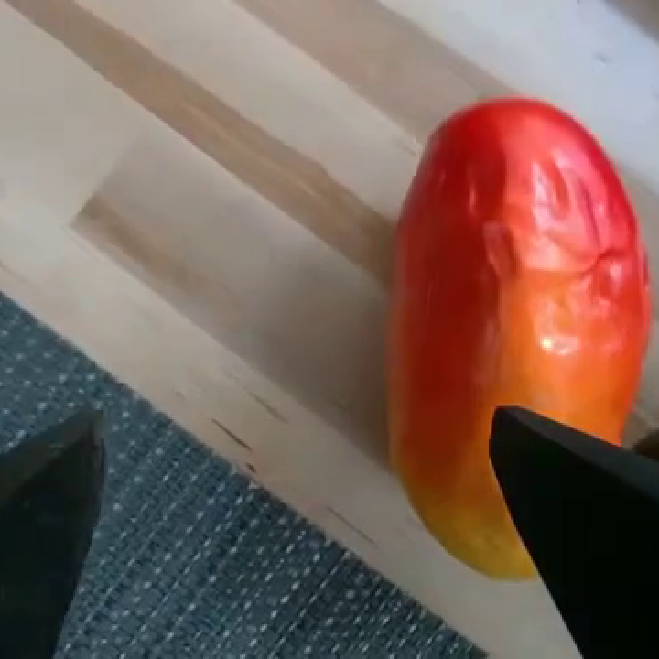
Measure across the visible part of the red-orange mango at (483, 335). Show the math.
Physical size ≈ 5.9 cm
Endpoints: (391, 328), (646, 349)
Apparent size = √((646 - 391)² + (349 - 328)²) = 256 px
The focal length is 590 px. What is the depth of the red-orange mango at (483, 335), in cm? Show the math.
Depth = focal length · physical size / apparent size = 590 · 5.9 / 256 = 13.6 cm
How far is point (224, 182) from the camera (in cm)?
18.2
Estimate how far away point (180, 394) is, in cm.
17.8
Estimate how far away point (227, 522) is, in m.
0.177
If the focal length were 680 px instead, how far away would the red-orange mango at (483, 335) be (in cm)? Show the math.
Depth = focal length · physical size / apparent size = 680 · 5.9 / 256 = 15.7 cm
